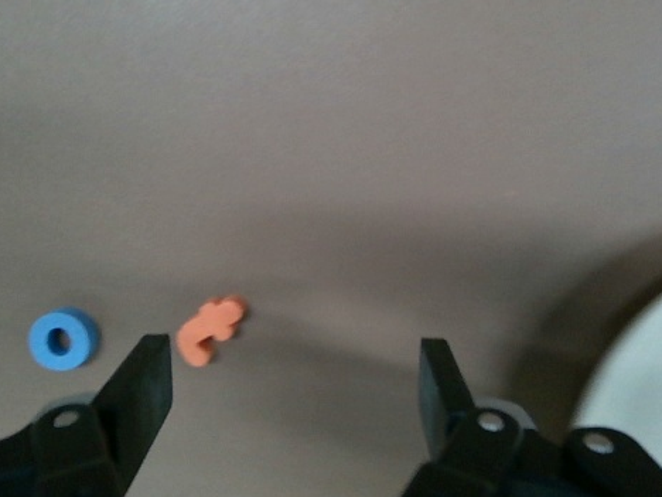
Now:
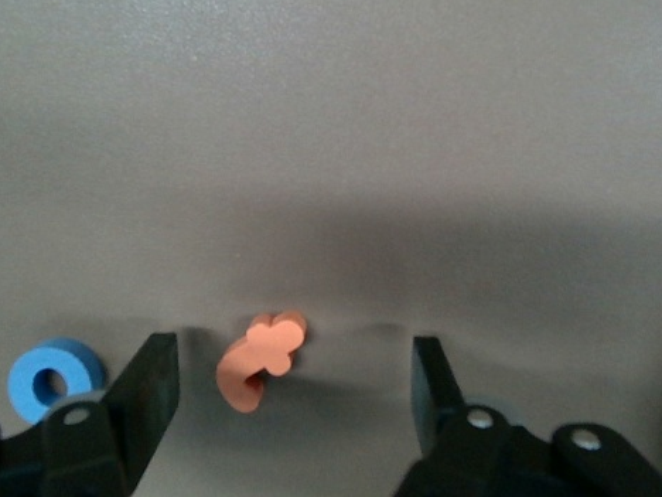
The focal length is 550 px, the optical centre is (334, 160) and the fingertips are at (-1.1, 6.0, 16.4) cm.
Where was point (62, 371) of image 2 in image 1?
[69, 331]
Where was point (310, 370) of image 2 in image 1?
[250, 337]
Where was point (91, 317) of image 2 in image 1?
[91, 293]
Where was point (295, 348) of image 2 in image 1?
[236, 321]
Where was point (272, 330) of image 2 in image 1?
[218, 308]
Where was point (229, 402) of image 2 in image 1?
[184, 359]
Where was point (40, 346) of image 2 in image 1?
[52, 311]
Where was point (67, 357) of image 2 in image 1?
[72, 321]
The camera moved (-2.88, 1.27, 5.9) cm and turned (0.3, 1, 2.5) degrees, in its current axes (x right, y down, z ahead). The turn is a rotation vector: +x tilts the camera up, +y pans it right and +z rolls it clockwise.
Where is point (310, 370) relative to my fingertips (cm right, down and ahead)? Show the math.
Same point in image 1: (250, 337)
Lens distortion: small
Without the rotation = (250, 337) rotated by (-0.3, -1, -2.5) degrees = (248, 344)
Parallax in x = 248 − 310 = -62 px
Pixels from centre = 248 − 334 = -86 px
Depth = (focal length × move right − pixels from centre × move ahead) ÷ parallax = (550 × (-2.88) − (-86) × 5.9) ÷ (-62) = (-1584 − (-507.4)) ÷ (-62) = -1076.6 ÷ (-62) = 17.4 cm
Right of the camera = (x − centre x) × depth ÷ focal length = (310 − 334) × 17.4 ÷ 550 = -0.8 cm
Down from the camera = (y − centre y) × depth ÷ focal length = (370 − 160) × 17.4 ÷ 550 = 6.6 cm
From the fingertips = (right, down, depth) − fingertips = (-0.8, 6.6, 17.4) − (-1.1, 6.0, 16.4) = (0.3, 0.6, 1.0) cm
If I closed now, would that point be between the fingertips? maybe
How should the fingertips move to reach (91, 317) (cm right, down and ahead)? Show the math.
Same point in image 1: (91, 293)
Lens distortion: small
Without the rotation = (91, 293) rotated by (-0.3, -1, -2.5) degrees = (85, 308)
Parallax in y = 308 − 317 = -9 px, too small to triangulate
Depth by eye ≈ 16.4 cm
Right of the camera = (x − centre x) × depth ÷ focal length = (91 − 334) × 16.4 ÷ 550 = -7.2 cm
Down from the camera = (y − centre y) × depth ÷ focal length = (317 − 160) × 16.4 ÷ 550 = 4.7 cm
From the fingertips = (right, down, depth) − fingertips = (-7.2, 4.7, 16.4) − (-1.1, 6.0, 16.4) = (-6.1, -1.3, 0.0) cm
If I closed now, would that point be between the fingertips? no
